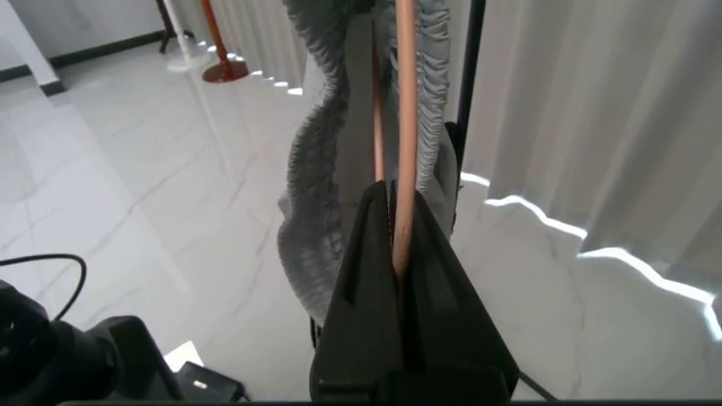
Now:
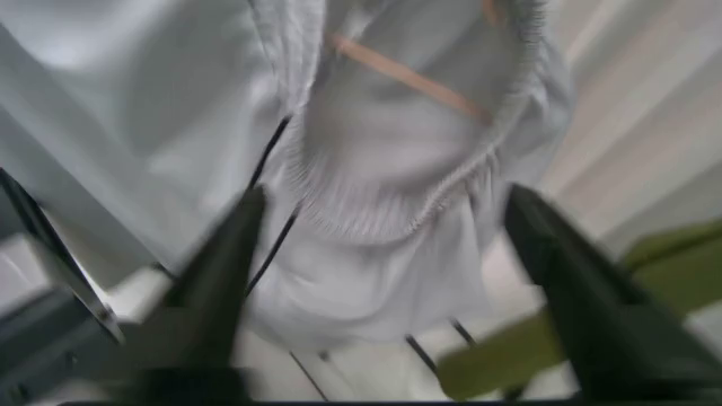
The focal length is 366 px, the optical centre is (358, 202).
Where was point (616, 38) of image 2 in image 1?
[674, 93]
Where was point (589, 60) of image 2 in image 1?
[651, 118]
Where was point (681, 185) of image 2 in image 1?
out of view
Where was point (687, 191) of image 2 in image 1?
out of view
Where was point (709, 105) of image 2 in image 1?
out of view
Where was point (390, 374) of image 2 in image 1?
out of view
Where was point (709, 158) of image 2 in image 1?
out of view
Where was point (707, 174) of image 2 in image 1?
out of view
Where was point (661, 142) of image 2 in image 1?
out of view
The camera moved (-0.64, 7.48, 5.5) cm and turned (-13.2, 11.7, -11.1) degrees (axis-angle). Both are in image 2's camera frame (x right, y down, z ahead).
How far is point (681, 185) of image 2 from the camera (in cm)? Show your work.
In image 1: out of view, so can't triangulate
Estimated depth ≈ 99.9 cm
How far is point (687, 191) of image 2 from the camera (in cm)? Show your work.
In image 1: out of view, so can't triangulate
Estimated depth ≈ 99.1 cm
